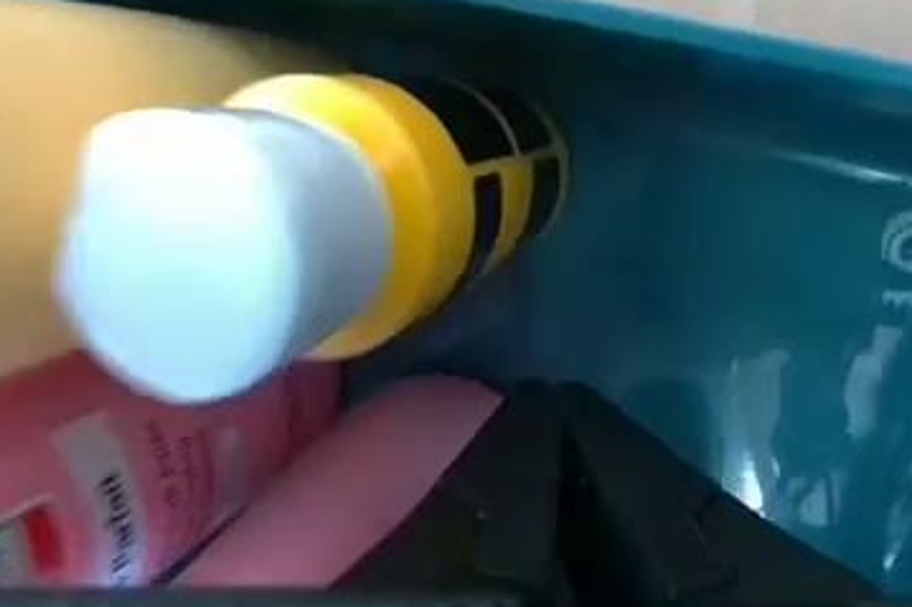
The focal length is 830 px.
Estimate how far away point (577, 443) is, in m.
0.086
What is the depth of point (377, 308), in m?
0.087
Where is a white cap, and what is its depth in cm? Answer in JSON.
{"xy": [224, 250], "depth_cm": 6.7}
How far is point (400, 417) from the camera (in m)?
0.154
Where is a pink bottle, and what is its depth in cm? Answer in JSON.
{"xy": [54, 478], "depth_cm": 10.6}
